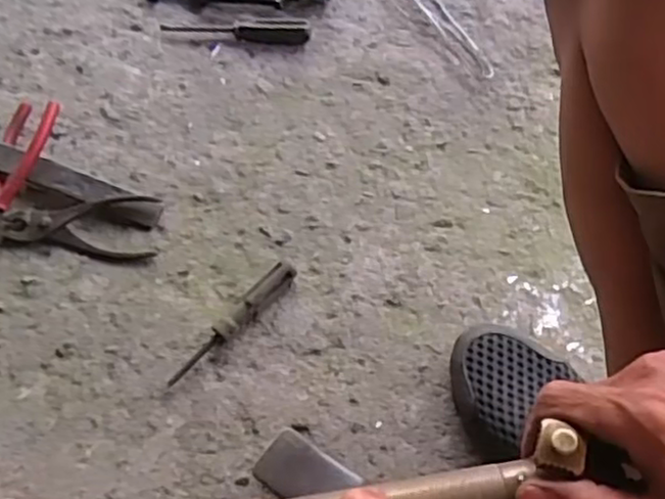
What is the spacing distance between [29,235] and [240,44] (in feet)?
0.99

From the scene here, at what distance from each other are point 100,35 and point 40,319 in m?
0.34

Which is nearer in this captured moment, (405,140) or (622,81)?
(622,81)

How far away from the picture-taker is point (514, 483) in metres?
0.33

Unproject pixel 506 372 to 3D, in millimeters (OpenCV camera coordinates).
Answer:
(147, 104, 595)

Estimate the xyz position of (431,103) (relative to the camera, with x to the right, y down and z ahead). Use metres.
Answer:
(0.108, -0.156, 0.784)

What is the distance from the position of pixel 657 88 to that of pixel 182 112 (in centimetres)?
56.0

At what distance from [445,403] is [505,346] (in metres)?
0.07

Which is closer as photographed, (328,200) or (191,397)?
(191,397)

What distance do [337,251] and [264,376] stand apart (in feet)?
0.47

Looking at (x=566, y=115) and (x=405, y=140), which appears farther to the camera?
(x=405, y=140)

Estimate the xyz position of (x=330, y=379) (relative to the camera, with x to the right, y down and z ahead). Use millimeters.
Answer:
(-1, 117, 646)

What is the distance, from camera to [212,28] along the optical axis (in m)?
0.84

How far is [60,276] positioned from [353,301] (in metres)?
0.28

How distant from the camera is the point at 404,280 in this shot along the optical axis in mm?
689

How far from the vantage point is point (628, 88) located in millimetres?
347

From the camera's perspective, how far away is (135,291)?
0.70 m

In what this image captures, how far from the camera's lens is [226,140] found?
2.554ft

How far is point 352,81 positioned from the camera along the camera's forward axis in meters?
0.80

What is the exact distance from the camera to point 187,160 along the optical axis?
0.77m

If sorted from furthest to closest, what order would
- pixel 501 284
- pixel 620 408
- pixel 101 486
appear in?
1. pixel 501 284
2. pixel 101 486
3. pixel 620 408

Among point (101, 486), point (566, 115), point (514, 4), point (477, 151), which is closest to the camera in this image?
point (566, 115)

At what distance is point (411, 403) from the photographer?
630 millimetres
